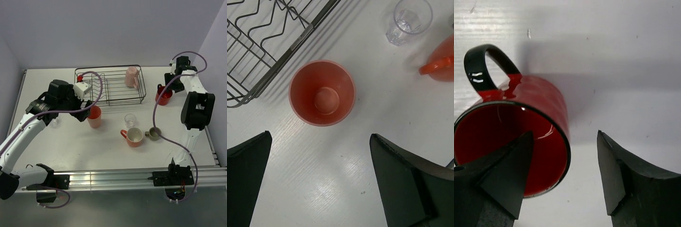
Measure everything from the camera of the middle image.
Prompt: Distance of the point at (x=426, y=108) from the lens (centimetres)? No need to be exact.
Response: Approx. 38 cm.

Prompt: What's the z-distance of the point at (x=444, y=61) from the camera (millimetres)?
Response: Approx. 287 mm.

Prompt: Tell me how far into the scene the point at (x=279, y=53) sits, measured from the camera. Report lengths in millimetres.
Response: Approx. 360 mm.

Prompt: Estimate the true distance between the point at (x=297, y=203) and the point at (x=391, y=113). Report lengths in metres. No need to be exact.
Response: Approx. 0.26 m.

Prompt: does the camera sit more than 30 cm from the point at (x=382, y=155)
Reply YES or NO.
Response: NO.

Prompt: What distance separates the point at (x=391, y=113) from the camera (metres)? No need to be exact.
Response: Approx. 0.37 m.

